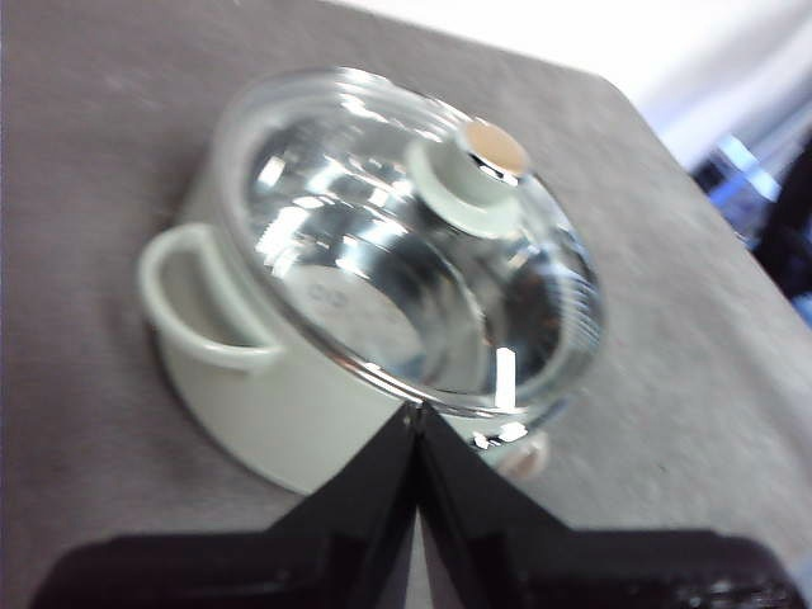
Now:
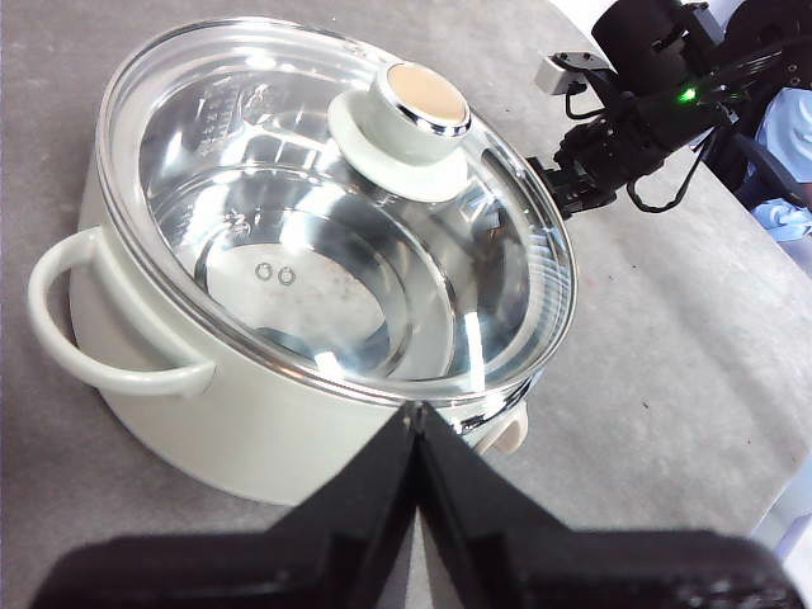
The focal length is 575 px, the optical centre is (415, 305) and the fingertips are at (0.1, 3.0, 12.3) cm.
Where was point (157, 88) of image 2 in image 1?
[268, 117]
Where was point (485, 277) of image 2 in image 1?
[517, 316]
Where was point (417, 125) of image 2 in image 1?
[482, 170]
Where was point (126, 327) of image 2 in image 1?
[211, 309]
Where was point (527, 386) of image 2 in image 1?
[551, 415]
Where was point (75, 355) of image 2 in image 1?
[174, 322]
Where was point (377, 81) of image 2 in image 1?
[454, 133]
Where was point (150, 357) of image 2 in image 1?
[228, 335]
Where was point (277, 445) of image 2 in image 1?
[320, 432]
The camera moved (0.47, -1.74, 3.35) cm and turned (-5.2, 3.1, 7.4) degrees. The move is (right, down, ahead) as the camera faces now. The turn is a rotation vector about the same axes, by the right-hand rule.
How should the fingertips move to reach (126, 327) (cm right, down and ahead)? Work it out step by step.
In image 1: (211, 309)
Lens distortion: small
With the camera's turn undone = (211, 309) rotated by (5.2, -3.1, -7.4) degrees = (174, 285)
Parallax in x = 174 - 126 = 48 px
Pixels from centre = 174 - 415 = -241 px
Depth = (focal length * move right - pixels from centre * move ahead) / parallax = (575 * 0.47 - (-241) * 3.35) / 48 = (270.25 - (-807.35)) / 48 = 1077.6 / 48 = 22.4 cm
Right of the camera = (x - centre x) * depth / focal length = (126 - 415) * 22.4 / 575 = -11.3 cm
Down from the camera = (y - centre y) * depth / focal length = (327 - 305) * 22.4 / 575 = 0.9 cm
From the fingertips = (right, down, depth) - fingertips = (-11.3, 0.9, 22.4) - (0.1, 3.0, 12.3) = (-11.4, -2.1, 10.1) cm
If I closed now, would that point be between the fingertips? no
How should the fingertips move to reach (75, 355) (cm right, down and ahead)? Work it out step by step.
In image 1: (174, 322)
Lens distortion: small
With the camera's turn undone = (174, 322) rotated by (5.2, -3.1, -7.4) degrees = (138, 303)
Parallax in x = 138 - 75 = 63 px
Pixels from centre = 138 - 415 = -277 px
Depth = (focal length * move right - pixels from centre * move ahead) / parallax = (575 * 0.47 - (-277) * 3.35) / 63 = (270.25 - (-927.95)) / 63 = 1198.2 / 63 = 19.0 cm
Right of the camera = (x - centre x) * depth / focal length = (75 - 415) * 19.0 / 575 = -11.2 cm
Down from the camera = (y - centre y) * depth / focal length = (355 - 305) * 19.0 / 575 = 1.7 cm
From the fingertips = (right, down, depth) - fingertips = (-11.2, 1.7, 19.0) - (0.1, 3.0, 12.3) = (-11.3, -1.3, 6.7) cm
If I closed now, would that point be between the fingertips? no
